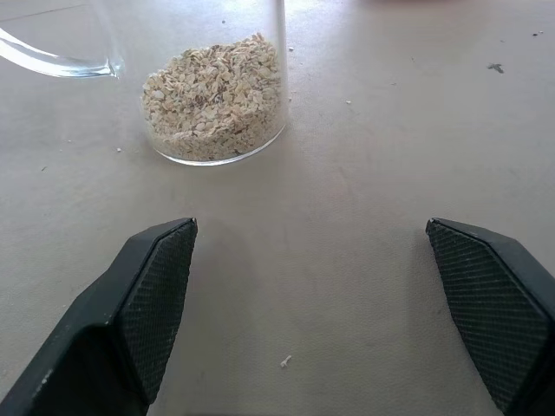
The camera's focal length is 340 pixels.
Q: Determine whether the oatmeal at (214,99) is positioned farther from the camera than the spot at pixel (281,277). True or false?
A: True
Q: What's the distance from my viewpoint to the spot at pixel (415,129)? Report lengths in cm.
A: 13.8 centimetres.
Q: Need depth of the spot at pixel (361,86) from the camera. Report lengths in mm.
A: It's about 157 millimetres away.
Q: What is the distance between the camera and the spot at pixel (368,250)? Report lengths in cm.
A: Estimated at 10.6 centimetres.
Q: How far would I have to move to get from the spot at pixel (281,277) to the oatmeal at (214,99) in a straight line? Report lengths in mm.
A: Somewhere around 67 millimetres.
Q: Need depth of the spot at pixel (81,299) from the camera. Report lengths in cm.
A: Roughly 6.1 centimetres from the viewpoint.
